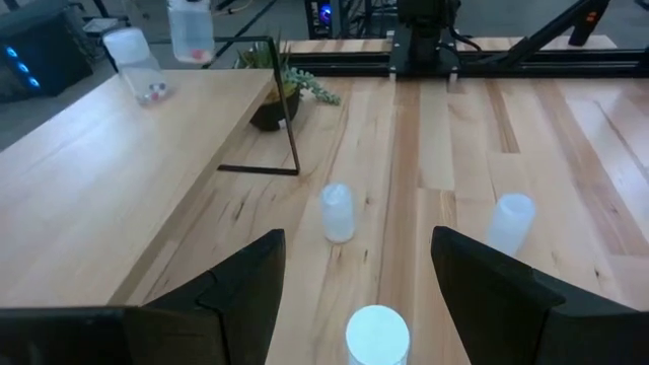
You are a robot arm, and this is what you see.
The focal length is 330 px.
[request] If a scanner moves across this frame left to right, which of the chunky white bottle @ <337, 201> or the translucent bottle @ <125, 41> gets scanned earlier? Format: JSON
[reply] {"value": "the translucent bottle"}
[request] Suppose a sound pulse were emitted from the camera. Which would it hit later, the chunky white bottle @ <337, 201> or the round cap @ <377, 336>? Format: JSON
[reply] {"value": "the chunky white bottle"}
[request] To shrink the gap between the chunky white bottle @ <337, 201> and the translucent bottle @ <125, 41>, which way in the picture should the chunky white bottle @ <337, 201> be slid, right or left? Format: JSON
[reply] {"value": "left"}
